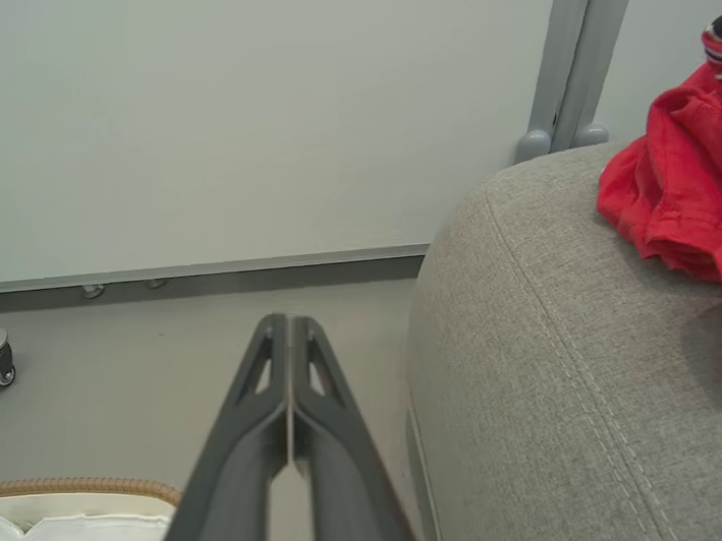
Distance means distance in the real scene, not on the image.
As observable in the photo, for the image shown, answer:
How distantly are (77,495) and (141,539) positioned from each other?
67 millimetres

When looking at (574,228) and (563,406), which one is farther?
(574,228)

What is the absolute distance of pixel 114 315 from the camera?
2.467 ft

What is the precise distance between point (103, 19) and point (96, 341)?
1.485ft

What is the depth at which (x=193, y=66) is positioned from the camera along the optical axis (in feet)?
1.83

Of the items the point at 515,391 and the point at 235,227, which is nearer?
the point at 515,391

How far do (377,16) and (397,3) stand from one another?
0.02 m

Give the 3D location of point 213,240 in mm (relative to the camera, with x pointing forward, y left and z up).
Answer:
(706, 214, 44)

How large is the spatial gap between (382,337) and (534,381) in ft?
1.49

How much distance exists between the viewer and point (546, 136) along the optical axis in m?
0.67

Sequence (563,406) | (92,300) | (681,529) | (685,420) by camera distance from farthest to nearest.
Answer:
1. (92,300)
2. (563,406)
3. (685,420)
4. (681,529)

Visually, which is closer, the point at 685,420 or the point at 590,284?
the point at 685,420

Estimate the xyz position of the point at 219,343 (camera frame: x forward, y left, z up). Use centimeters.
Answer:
(70.7, 20.6, -10.8)

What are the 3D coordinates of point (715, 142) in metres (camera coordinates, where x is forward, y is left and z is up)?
(0.248, -0.156, 0.056)

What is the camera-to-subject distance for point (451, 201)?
0.72 meters

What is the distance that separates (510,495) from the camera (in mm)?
255

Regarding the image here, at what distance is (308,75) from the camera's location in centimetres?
58.6

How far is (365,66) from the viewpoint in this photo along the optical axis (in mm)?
591

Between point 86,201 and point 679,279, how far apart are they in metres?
0.65

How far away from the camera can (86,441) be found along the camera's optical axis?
57.5cm

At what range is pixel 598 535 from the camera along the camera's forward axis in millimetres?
212

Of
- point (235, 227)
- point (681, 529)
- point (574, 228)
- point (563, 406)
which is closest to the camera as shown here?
point (681, 529)

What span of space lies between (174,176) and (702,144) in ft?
1.82
